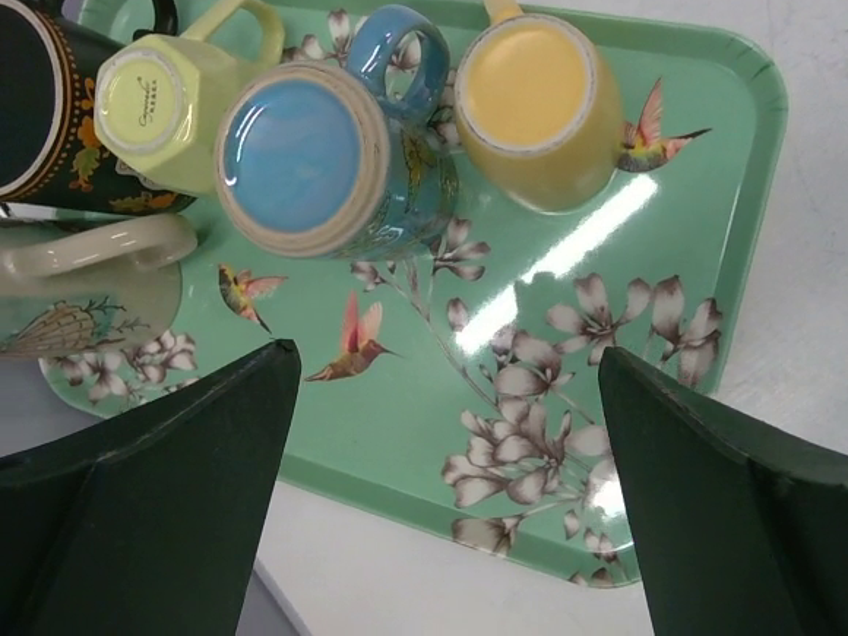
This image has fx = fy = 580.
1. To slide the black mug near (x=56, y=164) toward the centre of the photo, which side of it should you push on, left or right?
Left.
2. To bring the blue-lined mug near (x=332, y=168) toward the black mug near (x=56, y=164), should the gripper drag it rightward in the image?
No.
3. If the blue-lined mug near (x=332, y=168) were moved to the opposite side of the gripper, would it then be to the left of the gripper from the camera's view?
No.
